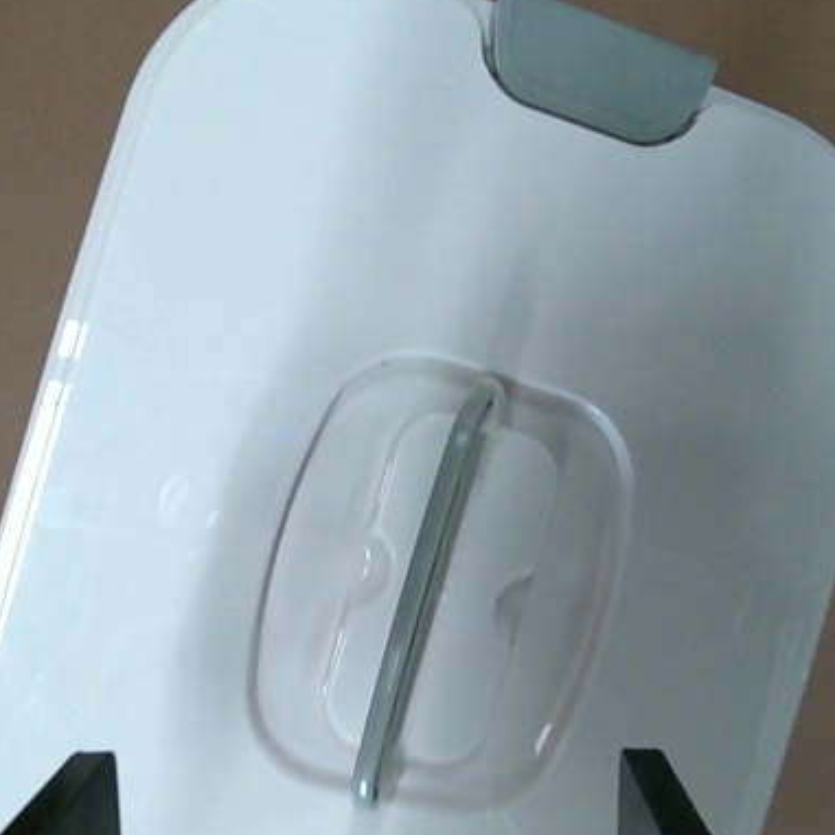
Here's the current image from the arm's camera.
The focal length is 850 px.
- how much do we translate the arm in the plane at right angles to the fingers to target the grey clip near (570, 62)
- right by 0.051 m; up by 0.163 m
- Would a 0.1 m advance of the TCP along its approach vector fall short of the grey clip near (570, 62)?
- nope
